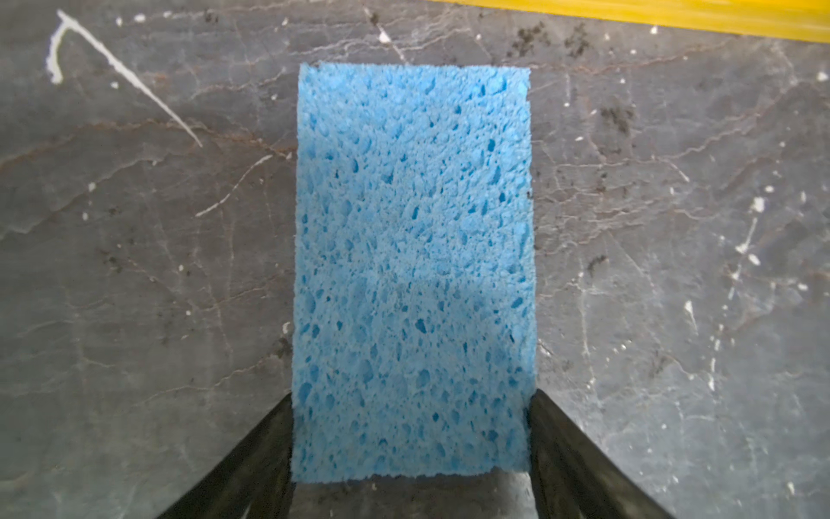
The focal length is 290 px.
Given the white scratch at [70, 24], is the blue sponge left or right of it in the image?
right
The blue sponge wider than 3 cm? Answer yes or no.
yes
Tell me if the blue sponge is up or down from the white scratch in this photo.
down
